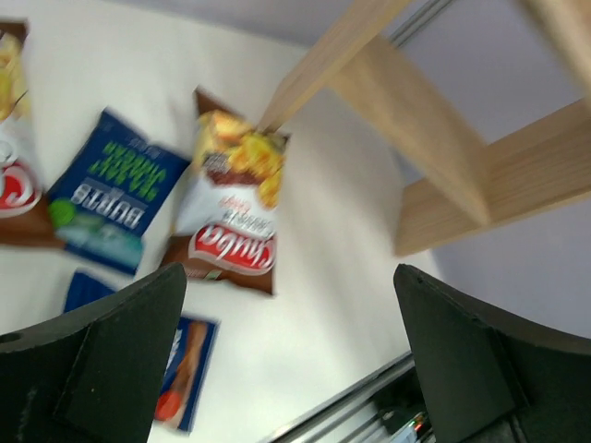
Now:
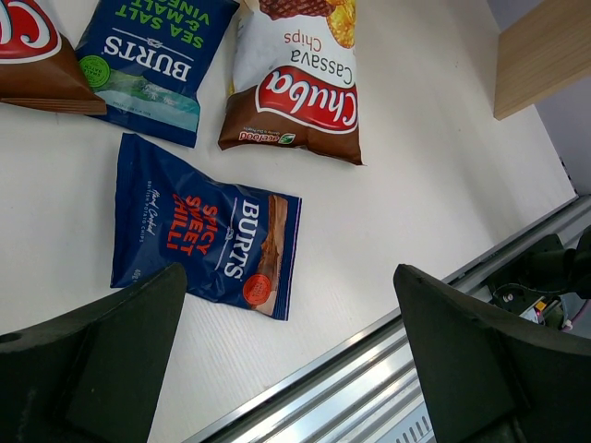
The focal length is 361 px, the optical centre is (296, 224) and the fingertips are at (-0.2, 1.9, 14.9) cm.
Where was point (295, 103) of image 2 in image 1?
[221, 252]
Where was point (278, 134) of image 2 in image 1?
[206, 271]
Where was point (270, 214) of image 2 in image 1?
[189, 339]
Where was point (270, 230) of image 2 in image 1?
[187, 352]
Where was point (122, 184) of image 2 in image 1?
[69, 305]
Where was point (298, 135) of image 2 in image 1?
[223, 272]
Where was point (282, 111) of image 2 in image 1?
[209, 257]
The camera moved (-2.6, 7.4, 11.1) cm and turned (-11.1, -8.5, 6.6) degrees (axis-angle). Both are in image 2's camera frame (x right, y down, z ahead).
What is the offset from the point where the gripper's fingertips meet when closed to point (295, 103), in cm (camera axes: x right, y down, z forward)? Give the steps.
Match in image 1: (221, 252)
Lens distortion: small
With the camera's turn undone = (221, 252) rotated by (11.1, 8.5, -6.6) degrees = (275, 187)
Disparity in y = 187 - 103 = 84 px
Pixels from centre = 187 - 224 = -37 px
Depth = (focal length * move down - pixels from centre * move ahead) / disparity = (361 * 7.4 - (-37) * 11.1) / 84 = (2671.4 - (-410.7)) / 84 = 3082.1 / 84 = 36.7 cm
Right of the camera = (x - centre x) * depth / focal length = (295 - 296) * 36.7 / 361 = -0.1 cm
Down from the camera = (y - centre y) * depth / focal length = (103 - 224) * 36.7 / 361 = -12.3 cm
Offset = (right, down, depth) - fingertips = (-0.1, -12.3, 36.7) - (-0.2, 1.9, 14.9) = (0.1, -14.2, 21.8) cm
Would the fingertips close on that exact spot? no
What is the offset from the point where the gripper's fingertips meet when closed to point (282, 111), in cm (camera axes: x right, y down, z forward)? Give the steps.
Match in image 1: (209, 257)
Lens distortion: small
With the camera's turn undone = (209, 257) rotated by (11.1, 8.5, -6.6) degrees = (264, 193)
Disparity in y = 193 - 111 = 82 px
Pixels from centre = 193 - 224 = -31 px
Depth = (focal length * move down - pixels from centre * move ahead) / disparity = (361 * 7.4 - (-31) * 11.1) / 82 = (2671.4 - (-344.1)) / 82 = 3015.5 / 82 = 36.8 cm
Right of the camera = (x - centre x) * depth / focal length = (282 - 296) * 36.8 / 361 = -1.4 cm
Down from the camera = (y - centre y) * depth / focal length = (111 - 224) * 36.8 / 361 = -11.5 cm
Offset = (right, down, depth) - fingertips = (-1.4, -11.5, 36.8) - (-0.2, 1.9, 14.9) = (-1.2, -13.4, 21.9) cm
Would the fingertips close on that exact spot? no
